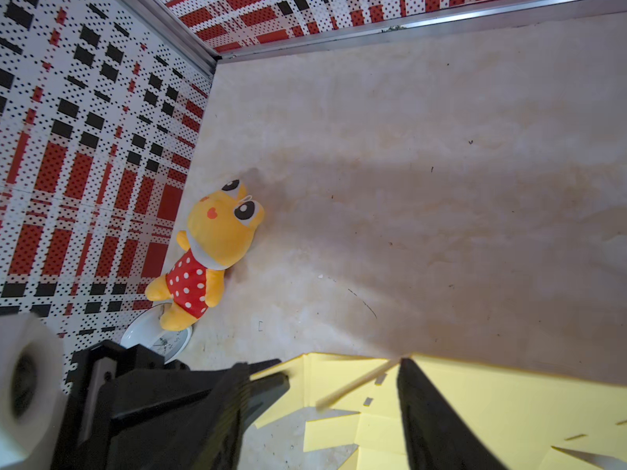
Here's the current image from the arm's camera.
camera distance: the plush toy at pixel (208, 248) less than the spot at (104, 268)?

Yep.

